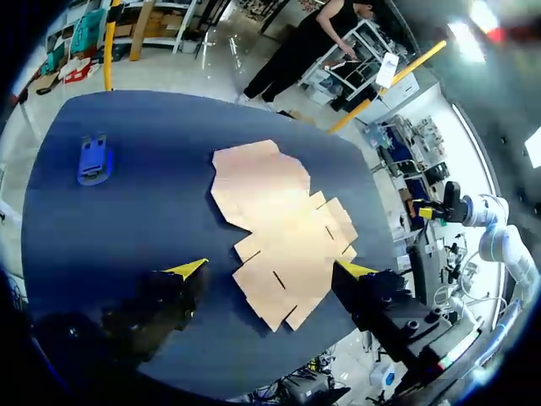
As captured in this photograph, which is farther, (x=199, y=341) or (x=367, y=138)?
(x=367, y=138)

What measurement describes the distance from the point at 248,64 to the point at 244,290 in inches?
107.64

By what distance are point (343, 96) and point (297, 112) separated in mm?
1493

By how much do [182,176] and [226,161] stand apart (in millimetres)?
101

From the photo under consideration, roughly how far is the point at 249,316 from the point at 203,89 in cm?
181.0

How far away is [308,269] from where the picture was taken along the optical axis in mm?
362

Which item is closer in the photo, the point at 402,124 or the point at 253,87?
the point at 253,87

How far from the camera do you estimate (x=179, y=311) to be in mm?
63

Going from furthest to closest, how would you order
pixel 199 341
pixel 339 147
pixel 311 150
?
pixel 339 147 > pixel 311 150 > pixel 199 341

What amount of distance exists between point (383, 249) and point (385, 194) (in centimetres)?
276.6

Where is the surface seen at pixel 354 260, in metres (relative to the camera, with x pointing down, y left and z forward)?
(0.180, -0.239, 0.456)

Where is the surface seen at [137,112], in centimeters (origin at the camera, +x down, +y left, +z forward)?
(-19.1, 30.0, 27.9)

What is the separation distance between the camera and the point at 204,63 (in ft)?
5.133

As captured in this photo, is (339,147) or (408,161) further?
(408,161)

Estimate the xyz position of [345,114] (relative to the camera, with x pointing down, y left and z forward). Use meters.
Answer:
(-1.762, -1.533, 3.218)

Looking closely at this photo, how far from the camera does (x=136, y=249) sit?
0.209 metres

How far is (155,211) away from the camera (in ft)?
0.813

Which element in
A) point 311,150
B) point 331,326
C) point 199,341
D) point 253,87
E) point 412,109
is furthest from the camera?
point 412,109

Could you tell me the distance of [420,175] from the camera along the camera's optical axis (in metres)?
3.033

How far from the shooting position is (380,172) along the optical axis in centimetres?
303.0

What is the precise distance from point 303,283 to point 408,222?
4.299 metres

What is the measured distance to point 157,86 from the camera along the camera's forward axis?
113.2cm

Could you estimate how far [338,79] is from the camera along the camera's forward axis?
2508 millimetres
